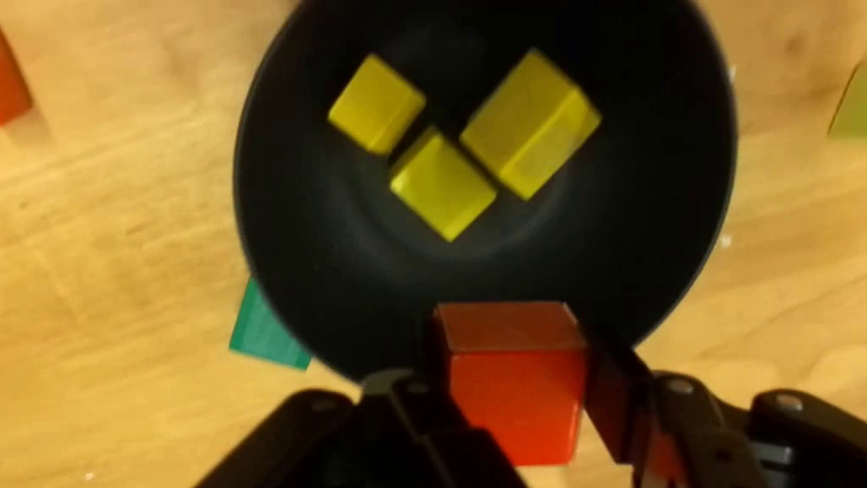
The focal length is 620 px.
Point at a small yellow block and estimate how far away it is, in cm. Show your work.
Pixel: (376, 105)
Opposite edges: (352, 139), (399, 77)
Span in pixels = √((399 - 352)² + (139 - 77)²) = 78 px
Real span ≈ 2.8 cm
Depth = focal length × real span / span in pixels = 620 × 2.8 / 78 = 22.3 cm
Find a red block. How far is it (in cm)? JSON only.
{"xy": [519, 409], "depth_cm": 15.3}
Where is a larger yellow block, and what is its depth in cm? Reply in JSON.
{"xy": [528, 127], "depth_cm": 22.7}
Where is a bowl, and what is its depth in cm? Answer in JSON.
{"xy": [338, 262], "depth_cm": 26.8}
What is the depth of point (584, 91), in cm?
24.9
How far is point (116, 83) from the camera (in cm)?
24.7
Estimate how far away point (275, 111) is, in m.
0.211
